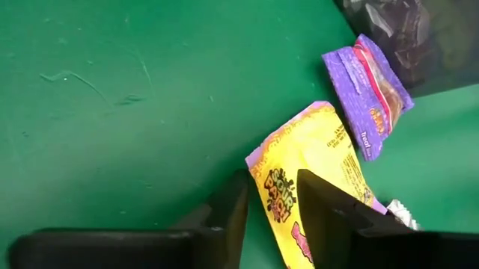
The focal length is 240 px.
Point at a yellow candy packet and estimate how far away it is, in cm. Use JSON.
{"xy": [314, 149], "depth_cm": 11.5}
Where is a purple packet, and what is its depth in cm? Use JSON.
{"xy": [370, 94], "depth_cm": 15.4}
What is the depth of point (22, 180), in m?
0.07
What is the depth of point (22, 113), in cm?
7.7
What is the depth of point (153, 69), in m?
0.10
